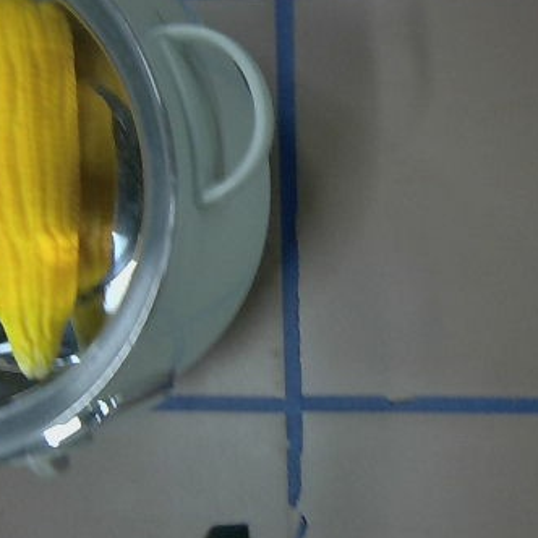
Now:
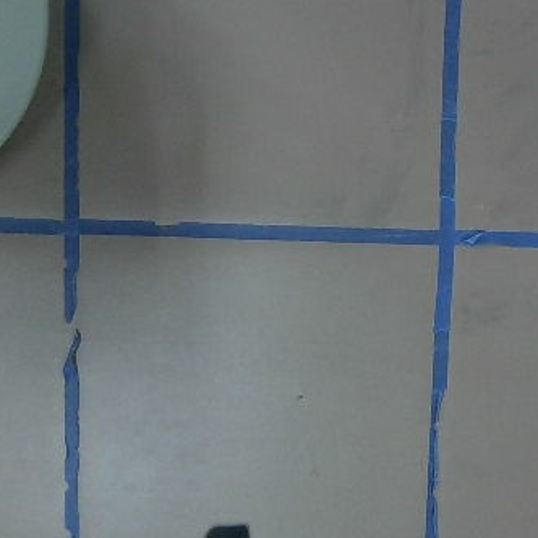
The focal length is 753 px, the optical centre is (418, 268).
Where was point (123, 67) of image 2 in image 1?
[347, 225]
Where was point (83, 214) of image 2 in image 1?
[306, 391]
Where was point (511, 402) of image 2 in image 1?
out of view
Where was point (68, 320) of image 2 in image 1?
[293, 505]
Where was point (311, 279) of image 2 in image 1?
out of view
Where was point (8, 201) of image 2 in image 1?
[225, 378]
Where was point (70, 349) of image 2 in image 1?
[296, 536]
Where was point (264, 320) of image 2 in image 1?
[515, 504]
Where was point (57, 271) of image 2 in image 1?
[280, 452]
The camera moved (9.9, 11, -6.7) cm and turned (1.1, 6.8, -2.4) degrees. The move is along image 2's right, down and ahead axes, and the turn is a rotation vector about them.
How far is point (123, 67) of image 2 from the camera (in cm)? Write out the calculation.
In image 1: (347, 225)
Lens distortion: small
Without the rotation = (347, 225) rotated by (-1.1, -6.8, 2.4) degrees = (257, 234)
Shift in y = 234 − 67 = 167 px
Pixels from centre = 234 − 268 = -34 px
Depth = (focal length × move down − pixels from centre × move ahead) / shift = (753 × 11 − (-34) × (-6.7)) / 167 = (8283 − 227.8) / 167 = 8055.2 / 167 = 48.2 cm
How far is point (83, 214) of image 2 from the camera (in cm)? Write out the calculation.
In image 1: (306, 391)
Lens distortion: small
Without the rotation = (306, 391) rotated by (-1.1, -6.8, 2.4) degrees = (206, 402)
Shift in y = 402 − 214 = 188 px
Pixels from centre = 402 − 268 = 134 px
Depth = (focal length × move down − pixels from centre × move ahead) / shift = (753 × 11 − 134 × (-6.7)) / 188 = (8283 − (-897.8)) / 188 = 9180.8 / 188 = 48.8 cm
